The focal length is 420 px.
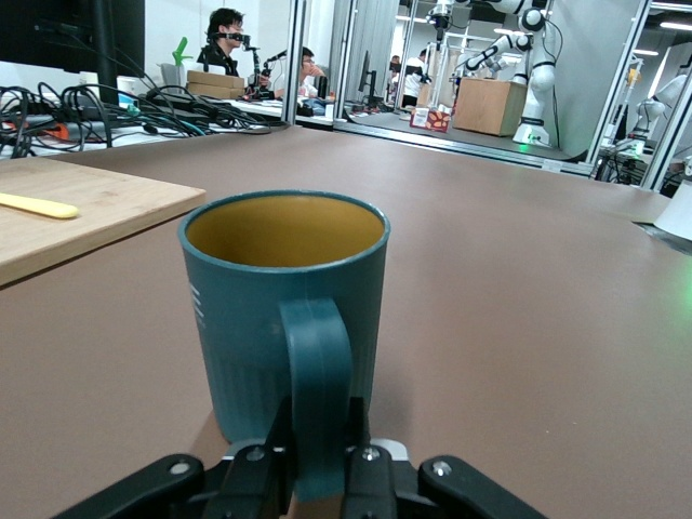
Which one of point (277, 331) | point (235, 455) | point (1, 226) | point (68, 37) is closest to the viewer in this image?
point (235, 455)

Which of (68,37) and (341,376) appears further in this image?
(68,37)

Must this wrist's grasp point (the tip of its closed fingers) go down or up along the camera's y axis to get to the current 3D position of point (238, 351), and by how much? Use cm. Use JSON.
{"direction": "up", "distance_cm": 3.1}

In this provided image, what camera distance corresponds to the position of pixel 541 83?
233.9 cm

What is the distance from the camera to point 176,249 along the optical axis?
1.191ft

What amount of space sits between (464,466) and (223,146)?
2.876 ft

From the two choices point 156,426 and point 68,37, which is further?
point 68,37

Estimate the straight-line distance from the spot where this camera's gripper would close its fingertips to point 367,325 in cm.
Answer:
4.2

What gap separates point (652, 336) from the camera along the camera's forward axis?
33.9 centimetres

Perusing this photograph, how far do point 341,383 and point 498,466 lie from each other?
11.1cm

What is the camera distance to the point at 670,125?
120.5cm

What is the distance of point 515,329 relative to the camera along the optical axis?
316mm

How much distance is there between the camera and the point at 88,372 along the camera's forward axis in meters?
0.208

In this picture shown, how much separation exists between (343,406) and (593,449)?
15.6 cm

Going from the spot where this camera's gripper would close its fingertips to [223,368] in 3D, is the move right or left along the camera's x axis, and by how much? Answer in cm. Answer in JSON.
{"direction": "left", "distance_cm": 3.7}

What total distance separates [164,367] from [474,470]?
0.561 feet

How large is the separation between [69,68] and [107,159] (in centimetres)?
46.1

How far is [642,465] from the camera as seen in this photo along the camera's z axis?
0.204 meters

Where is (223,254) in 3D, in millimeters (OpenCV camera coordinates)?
(-57, -4, 189)

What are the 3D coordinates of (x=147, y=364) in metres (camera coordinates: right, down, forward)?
(-0.107, 0.053, 0.220)

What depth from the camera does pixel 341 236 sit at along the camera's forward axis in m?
0.201

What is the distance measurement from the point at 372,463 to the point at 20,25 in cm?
109.1

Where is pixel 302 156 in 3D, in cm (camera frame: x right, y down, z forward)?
(-10.2, -23.3, 90.5)

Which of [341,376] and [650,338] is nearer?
[341,376]

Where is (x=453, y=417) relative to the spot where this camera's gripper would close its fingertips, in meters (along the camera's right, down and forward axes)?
(0.064, 0.018, 0.053)

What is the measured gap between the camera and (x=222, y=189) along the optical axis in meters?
0.565

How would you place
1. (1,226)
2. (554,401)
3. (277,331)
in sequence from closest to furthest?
(277,331)
(554,401)
(1,226)
